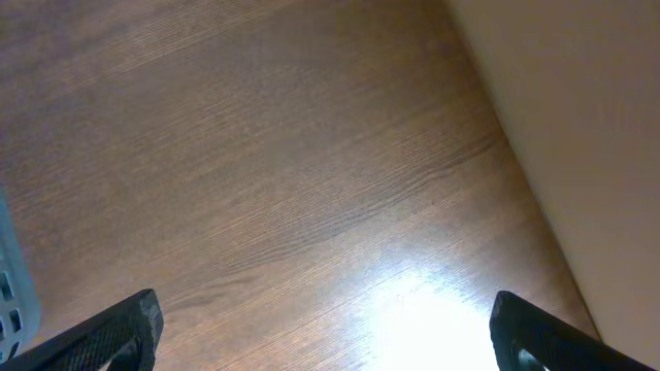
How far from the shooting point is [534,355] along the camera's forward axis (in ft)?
0.252

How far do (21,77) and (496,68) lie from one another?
0.544 meters

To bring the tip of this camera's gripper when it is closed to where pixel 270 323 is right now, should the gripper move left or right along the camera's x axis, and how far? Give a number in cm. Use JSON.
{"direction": "left", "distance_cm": 6.5}

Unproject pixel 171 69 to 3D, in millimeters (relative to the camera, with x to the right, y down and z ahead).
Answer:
(-177, -131, 380)

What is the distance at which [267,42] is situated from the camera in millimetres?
399

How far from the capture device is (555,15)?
12.64 inches

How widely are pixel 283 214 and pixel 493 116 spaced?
30.4 centimetres

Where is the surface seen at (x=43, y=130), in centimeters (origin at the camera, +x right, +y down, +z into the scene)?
(-30.5, -5.8, 35.6)

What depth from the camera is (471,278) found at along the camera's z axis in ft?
1.412

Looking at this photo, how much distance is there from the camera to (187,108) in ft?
1.249

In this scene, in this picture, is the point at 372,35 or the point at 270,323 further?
the point at 372,35

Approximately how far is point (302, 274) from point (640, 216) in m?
0.357

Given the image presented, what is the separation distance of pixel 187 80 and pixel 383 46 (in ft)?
0.791

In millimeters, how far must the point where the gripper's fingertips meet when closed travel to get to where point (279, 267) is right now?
307

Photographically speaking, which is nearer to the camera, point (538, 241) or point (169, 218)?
point (169, 218)

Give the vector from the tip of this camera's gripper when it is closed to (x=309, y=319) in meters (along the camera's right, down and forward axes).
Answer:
(-0.020, 0.125, 0.300)

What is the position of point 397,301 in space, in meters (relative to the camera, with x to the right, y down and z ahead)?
(0.087, 0.145, 0.413)

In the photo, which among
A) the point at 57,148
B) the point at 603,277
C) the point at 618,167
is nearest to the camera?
the point at 618,167

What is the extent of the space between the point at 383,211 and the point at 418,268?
0.085m

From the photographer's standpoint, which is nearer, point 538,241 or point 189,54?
point 189,54

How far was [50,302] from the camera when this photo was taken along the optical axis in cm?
35.0

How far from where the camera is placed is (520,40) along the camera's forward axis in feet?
1.208

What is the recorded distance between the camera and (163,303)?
368 millimetres

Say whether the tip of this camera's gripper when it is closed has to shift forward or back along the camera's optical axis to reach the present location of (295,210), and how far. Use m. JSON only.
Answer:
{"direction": "forward", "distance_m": 0.301}

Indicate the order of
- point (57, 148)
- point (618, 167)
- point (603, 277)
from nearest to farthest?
point (618, 167), point (57, 148), point (603, 277)

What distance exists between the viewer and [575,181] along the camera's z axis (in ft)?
1.258

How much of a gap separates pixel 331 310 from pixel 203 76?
0.313 meters
